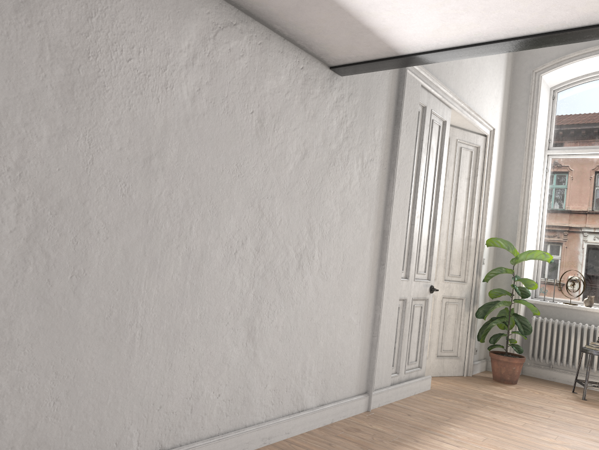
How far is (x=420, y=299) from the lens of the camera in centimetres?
497

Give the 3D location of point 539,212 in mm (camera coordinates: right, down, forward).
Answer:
(3132, -215, 6782)

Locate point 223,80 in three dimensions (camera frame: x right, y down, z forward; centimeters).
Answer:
(-40, -79, 276)

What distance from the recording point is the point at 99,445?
2.30 m

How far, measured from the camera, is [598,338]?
18.5ft

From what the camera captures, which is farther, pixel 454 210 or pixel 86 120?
pixel 454 210

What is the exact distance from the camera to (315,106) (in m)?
3.41

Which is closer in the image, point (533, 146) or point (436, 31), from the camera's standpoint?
point (436, 31)

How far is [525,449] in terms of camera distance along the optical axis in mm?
3663

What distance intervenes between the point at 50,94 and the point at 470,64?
4663 mm

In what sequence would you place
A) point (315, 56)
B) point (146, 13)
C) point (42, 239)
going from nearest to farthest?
point (42, 239) < point (146, 13) < point (315, 56)

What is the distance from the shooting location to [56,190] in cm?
208

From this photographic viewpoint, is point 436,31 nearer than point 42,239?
No

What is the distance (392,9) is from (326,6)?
1.11ft

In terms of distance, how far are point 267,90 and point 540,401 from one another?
418 cm

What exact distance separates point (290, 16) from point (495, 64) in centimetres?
421

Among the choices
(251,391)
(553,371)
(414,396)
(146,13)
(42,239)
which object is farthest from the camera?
(553,371)

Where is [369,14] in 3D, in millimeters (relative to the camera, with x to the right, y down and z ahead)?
(363, -1115, 2694)

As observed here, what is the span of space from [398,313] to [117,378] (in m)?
2.85

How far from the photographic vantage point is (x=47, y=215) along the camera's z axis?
2.06 metres

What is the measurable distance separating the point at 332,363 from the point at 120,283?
1.91 metres

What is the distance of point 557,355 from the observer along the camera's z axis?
242 inches

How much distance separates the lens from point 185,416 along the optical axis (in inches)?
106
